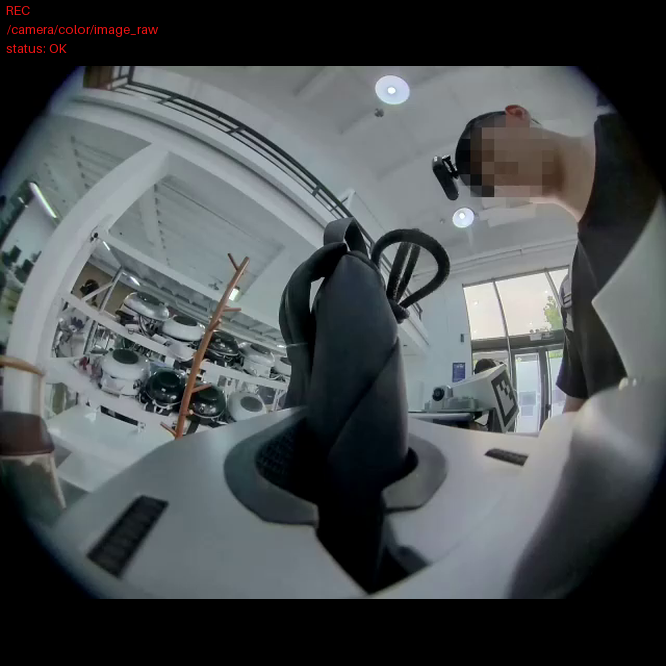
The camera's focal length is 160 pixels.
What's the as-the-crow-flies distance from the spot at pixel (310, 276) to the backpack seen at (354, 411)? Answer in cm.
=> 8.5 centimetres
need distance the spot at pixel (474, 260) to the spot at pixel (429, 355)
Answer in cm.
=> 302.2 centimetres
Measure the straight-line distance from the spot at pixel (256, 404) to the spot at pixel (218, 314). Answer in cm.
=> 85.0 centimetres
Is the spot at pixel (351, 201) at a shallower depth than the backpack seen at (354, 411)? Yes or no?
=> No
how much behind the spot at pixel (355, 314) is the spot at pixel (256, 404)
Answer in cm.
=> 106.6 centimetres
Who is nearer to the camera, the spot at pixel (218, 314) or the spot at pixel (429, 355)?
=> The spot at pixel (218, 314)
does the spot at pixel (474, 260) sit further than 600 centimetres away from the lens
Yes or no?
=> No
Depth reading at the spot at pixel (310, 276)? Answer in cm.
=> 10.0 centimetres
